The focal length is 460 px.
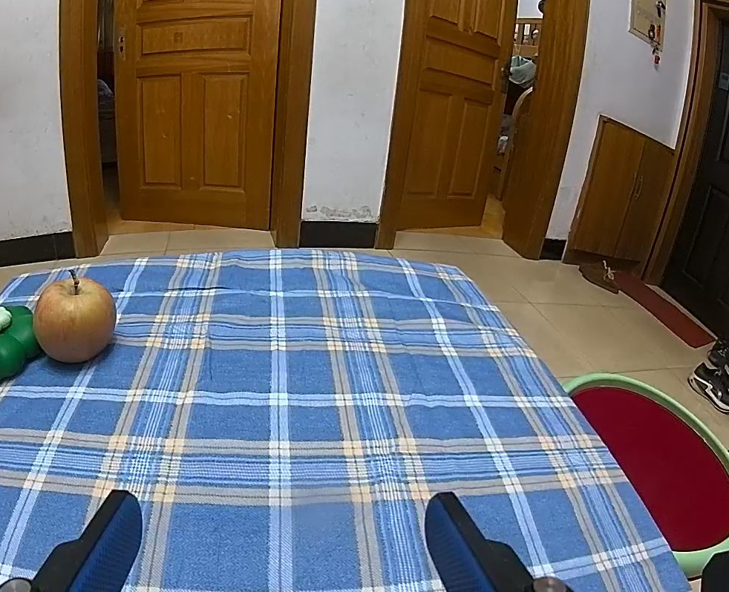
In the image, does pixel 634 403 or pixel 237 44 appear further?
pixel 237 44

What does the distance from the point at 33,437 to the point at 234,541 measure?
0.158 metres

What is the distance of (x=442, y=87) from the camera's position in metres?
2.154

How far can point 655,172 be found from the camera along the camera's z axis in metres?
2.324

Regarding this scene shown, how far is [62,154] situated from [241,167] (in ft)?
2.655

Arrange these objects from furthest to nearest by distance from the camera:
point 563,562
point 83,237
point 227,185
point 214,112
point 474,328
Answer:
point 227,185 → point 214,112 → point 83,237 → point 474,328 → point 563,562

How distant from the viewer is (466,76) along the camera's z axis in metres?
2.200

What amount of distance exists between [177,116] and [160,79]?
21.2 cm

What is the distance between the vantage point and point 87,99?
1494mm

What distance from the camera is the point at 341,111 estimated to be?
1.781 m

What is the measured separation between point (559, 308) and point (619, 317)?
395 mm

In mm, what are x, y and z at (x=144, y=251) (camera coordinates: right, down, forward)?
(-938, -222, 1813)

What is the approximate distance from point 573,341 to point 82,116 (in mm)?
2126

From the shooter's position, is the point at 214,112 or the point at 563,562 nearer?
the point at 563,562

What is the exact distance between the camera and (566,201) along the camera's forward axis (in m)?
2.340

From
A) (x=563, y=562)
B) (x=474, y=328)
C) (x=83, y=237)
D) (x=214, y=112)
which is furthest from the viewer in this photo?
(x=214, y=112)

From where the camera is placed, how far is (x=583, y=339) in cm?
171.4

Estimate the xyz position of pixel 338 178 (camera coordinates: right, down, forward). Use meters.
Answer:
(-0.098, -0.509, 1.926)

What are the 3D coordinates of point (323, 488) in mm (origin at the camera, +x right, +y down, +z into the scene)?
(-22, 111, 246)

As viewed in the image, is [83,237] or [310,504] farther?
[83,237]

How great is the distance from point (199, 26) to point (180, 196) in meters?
0.848

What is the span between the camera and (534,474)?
0.283 m

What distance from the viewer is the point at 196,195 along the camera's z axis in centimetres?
206.2
